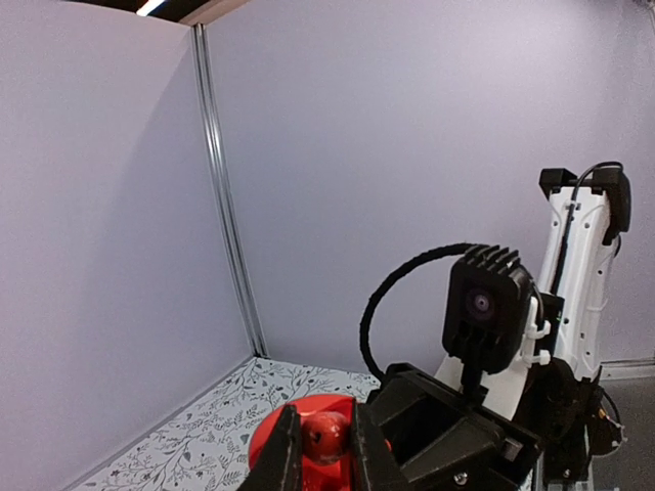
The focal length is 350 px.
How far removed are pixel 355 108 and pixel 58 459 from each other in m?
0.93

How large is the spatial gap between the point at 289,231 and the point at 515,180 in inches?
20.44

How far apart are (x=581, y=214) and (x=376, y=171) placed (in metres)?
0.47

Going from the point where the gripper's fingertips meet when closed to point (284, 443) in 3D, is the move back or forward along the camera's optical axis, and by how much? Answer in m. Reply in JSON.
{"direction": "back", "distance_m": 0.023}

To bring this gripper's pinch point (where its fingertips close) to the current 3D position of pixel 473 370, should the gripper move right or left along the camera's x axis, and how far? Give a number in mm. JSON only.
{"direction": "right", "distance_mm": 71}

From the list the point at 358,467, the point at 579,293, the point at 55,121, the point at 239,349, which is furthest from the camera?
the point at 239,349

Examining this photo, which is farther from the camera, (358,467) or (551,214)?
(551,214)

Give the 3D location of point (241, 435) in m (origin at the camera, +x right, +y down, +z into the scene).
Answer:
(-0.162, 0.377, 0.593)

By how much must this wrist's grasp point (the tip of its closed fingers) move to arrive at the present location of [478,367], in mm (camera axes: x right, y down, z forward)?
(69, 5, 46)

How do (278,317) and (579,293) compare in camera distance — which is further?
(278,317)

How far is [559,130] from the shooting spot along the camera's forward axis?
1.671ft

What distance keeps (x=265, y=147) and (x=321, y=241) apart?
0.871 feet

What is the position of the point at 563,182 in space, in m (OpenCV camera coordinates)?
(0.252, -0.062, 0.307)

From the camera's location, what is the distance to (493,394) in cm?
15.5

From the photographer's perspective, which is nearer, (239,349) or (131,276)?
(131,276)

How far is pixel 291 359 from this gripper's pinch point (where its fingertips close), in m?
0.89

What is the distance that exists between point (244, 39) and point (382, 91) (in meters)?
0.40

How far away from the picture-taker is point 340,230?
0.77 m

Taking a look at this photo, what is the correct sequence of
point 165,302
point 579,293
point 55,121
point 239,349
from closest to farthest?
point 579,293, point 55,121, point 165,302, point 239,349

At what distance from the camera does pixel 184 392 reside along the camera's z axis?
2.413 ft

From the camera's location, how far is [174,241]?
2.513 feet

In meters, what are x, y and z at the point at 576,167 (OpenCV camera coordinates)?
(0.454, -0.133, 0.508)

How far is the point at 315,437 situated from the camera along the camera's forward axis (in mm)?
75

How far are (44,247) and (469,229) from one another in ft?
2.63

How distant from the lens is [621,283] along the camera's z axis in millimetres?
500

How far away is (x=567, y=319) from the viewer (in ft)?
0.82

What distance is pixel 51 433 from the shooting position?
44.3cm
